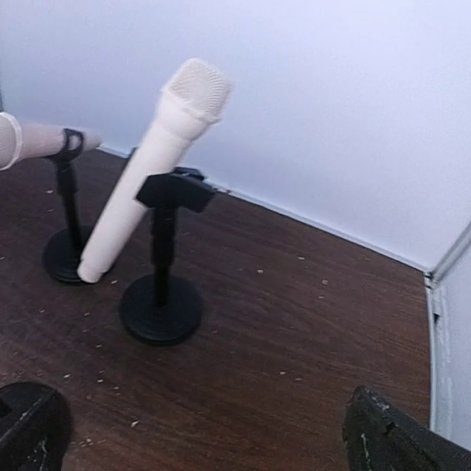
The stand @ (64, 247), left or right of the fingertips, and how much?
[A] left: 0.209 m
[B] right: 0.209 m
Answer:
A
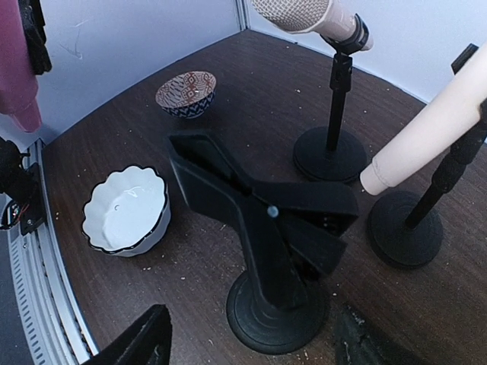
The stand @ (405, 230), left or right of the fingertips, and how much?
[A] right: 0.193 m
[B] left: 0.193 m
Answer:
A
